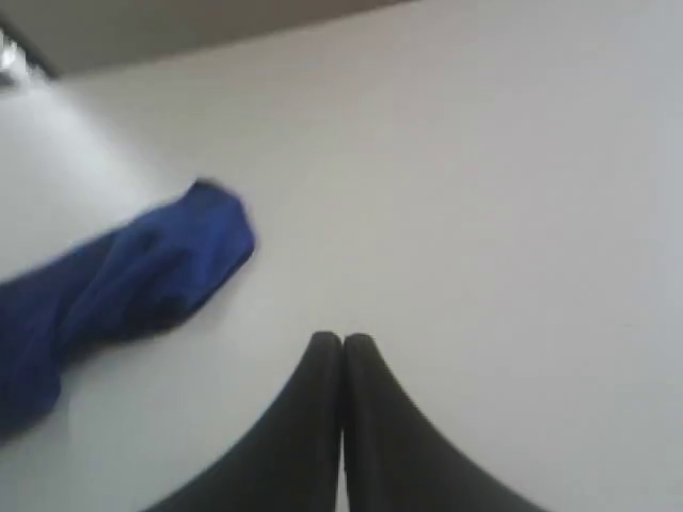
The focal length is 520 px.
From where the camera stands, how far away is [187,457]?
35.3 centimetres

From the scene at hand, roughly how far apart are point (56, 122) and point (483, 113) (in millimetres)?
598

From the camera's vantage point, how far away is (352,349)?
10.7cm

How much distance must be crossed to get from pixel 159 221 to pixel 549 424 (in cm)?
36.0

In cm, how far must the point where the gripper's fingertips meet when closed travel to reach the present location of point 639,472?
23.2

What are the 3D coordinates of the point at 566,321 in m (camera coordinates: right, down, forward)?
(0.140, 0.055, 0.329)

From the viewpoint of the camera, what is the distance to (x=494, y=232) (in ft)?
1.270

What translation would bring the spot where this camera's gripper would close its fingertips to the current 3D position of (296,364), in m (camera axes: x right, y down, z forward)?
(-0.030, 0.061, 0.252)

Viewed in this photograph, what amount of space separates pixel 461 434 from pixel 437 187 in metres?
0.199

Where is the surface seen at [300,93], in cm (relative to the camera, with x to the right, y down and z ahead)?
(-4.4, -15.6, 59.0)

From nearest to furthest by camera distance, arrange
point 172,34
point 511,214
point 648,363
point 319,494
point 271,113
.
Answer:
point 319,494 → point 648,363 → point 511,214 → point 271,113 → point 172,34

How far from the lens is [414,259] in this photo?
0.395 meters

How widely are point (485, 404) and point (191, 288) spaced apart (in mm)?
242

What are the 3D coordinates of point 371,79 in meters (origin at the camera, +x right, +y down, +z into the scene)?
(0.034, -0.163, 0.561)

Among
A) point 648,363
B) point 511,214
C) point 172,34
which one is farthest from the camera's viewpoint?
point 172,34

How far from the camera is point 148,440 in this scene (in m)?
0.374

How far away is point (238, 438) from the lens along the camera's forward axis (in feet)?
1.146

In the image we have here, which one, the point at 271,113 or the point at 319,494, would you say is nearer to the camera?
the point at 319,494

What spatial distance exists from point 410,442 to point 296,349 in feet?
1.024

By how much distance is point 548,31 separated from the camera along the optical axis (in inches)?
20.20

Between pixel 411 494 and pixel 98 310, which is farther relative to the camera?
pixel 98 310

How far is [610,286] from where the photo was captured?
0.334 meters

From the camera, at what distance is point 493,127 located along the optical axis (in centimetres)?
45.6

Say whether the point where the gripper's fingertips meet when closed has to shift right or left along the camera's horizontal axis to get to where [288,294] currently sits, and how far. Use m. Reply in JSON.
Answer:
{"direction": "left", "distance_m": 0.040}

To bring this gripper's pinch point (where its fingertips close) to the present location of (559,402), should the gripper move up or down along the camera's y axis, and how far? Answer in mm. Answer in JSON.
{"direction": "down", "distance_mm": 65}

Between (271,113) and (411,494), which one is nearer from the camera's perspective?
(411,494)

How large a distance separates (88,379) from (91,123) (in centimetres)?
40.7
